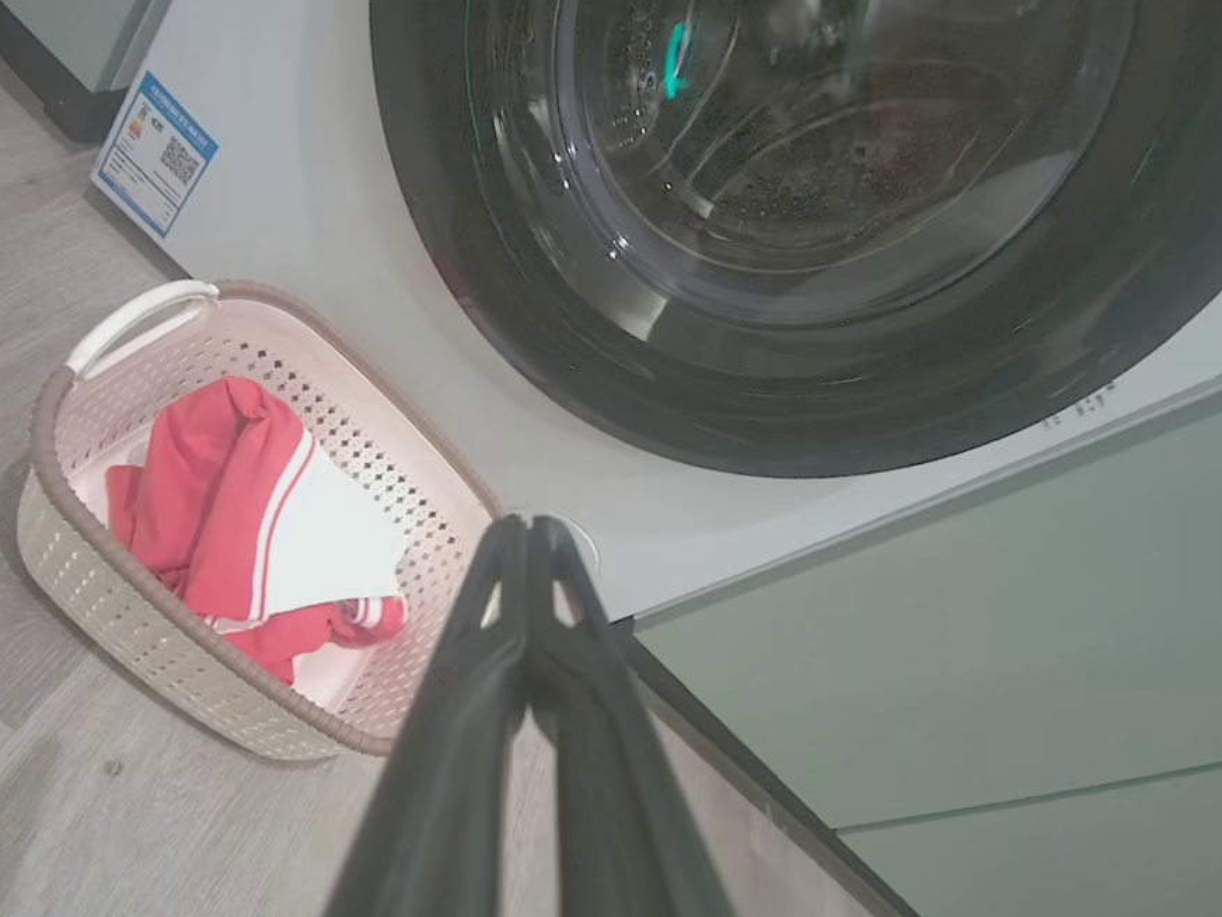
[request] closer one? the blue label at pixel (x=159, y=156) / the garment at pixel (x=245, y=520)
[reply] the garment
[request] The washing machine is how far from the camera?
[reply] 46.7 cm
[request] how wide the blue label at pixel (x=159, y=156) is?
[reply] 7.6 cm
[request] Camera-to-basket range?
[reply] 48.4 cm
